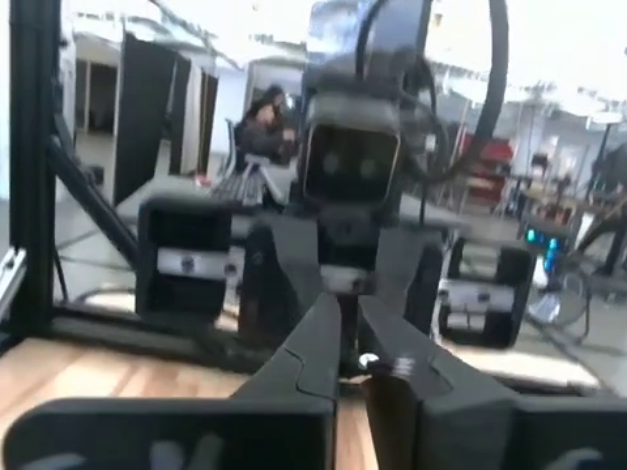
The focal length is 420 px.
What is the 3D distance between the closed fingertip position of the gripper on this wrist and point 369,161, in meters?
0.111

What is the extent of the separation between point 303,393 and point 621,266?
4.863 metres

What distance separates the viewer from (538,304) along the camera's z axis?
3021 mm

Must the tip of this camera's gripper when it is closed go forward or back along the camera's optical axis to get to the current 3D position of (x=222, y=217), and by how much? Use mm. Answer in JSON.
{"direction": "forward", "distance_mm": 80}

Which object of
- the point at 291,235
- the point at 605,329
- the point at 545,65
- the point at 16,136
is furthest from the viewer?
the point at 545,65

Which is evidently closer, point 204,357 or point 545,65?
point 204,357

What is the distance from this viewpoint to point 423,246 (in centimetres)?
19.7

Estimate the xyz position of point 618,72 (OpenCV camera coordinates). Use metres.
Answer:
(2.923, -1.560, 4.062)

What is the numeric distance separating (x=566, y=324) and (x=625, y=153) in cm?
200.2

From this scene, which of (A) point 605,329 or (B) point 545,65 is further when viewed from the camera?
(B) point 545,65

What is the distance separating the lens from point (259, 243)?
19.1cm

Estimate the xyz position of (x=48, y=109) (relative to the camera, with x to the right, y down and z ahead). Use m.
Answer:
(-0.272, -0.129, 0.427)

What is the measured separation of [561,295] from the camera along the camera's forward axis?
302.1 centimetres

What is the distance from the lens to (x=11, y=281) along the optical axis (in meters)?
0.447

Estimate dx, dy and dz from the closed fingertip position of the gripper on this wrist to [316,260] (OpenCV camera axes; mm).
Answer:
(-8, -7, 79)

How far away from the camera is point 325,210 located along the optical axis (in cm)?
20.5

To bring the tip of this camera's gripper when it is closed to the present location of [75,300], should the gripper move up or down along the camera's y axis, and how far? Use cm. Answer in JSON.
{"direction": "down", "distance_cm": 6.8}

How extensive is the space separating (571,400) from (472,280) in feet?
0.587

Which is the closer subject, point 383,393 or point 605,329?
point 383,393

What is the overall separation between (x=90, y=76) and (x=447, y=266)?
484.3cm

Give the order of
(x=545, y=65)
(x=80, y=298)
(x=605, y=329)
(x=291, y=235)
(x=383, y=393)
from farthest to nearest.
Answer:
(x=545, y=65) → (x=605, y=329) → (x=80, y=298) → (x=291, y=235) → (x=383, y=393)

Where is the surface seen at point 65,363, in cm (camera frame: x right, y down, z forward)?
(-27.0, 14.0, 45.3)

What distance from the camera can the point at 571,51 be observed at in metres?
4.017

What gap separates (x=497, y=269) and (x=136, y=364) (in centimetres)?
41.6

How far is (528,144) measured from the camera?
4246mm

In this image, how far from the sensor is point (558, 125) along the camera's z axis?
4.196 metres

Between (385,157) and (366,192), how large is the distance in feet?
0.064
